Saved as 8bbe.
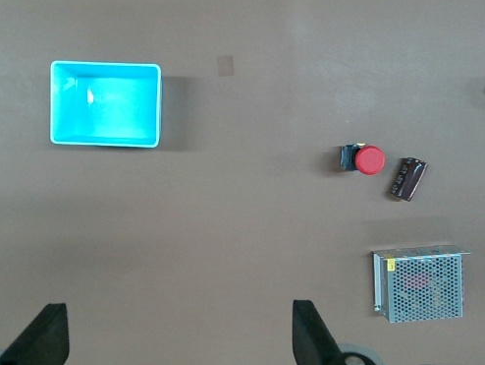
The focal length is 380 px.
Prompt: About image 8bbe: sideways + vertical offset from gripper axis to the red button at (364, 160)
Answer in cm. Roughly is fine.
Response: Right by 22 cm, up by 4 cm

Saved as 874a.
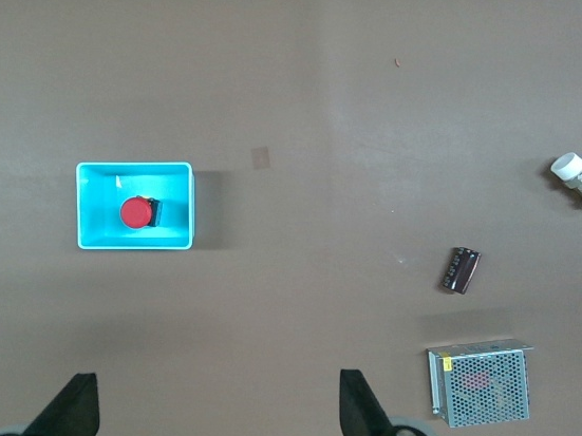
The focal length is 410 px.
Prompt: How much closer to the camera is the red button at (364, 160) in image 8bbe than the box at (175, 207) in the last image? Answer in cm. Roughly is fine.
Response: 8 cm

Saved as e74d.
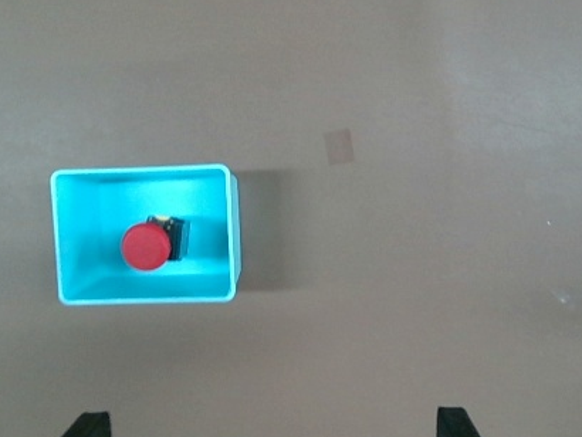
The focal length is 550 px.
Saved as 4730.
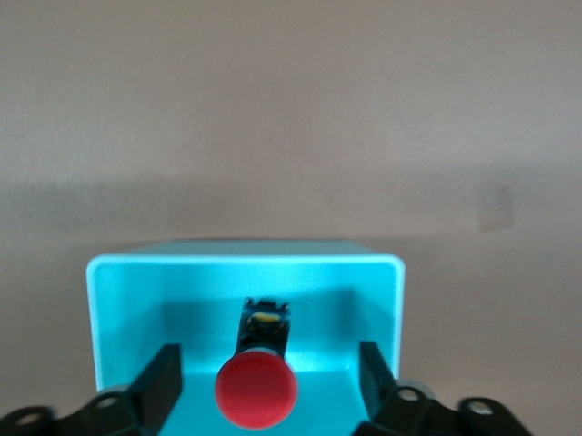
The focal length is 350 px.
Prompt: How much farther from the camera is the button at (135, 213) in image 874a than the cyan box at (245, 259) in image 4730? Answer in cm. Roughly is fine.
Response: 33 cm

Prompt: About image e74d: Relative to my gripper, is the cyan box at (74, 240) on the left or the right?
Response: Left

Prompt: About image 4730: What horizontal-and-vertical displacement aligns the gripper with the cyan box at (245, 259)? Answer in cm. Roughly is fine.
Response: Left by 1 cm, up by 4 cm

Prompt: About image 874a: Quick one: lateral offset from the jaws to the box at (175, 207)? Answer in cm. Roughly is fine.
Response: Left by 9 cm

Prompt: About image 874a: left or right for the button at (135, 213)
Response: Left

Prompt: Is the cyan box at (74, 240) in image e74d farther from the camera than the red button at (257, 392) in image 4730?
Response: Yes

